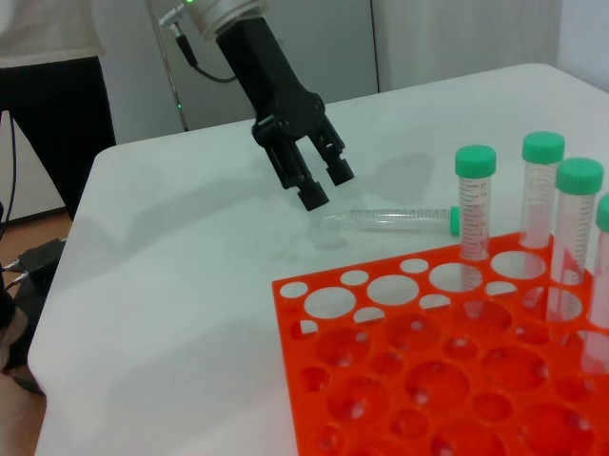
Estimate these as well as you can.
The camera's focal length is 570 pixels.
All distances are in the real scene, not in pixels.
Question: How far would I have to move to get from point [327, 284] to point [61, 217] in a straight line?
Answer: 2211 mm

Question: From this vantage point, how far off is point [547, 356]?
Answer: 282 mm

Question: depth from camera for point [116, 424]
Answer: 354 mm

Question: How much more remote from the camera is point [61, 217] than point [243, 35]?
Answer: 1873 mm

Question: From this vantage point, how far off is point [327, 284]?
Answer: 354 mm

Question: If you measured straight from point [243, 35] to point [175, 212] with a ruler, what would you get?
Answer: 200 mm

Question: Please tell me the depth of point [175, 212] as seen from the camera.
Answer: 573 mm

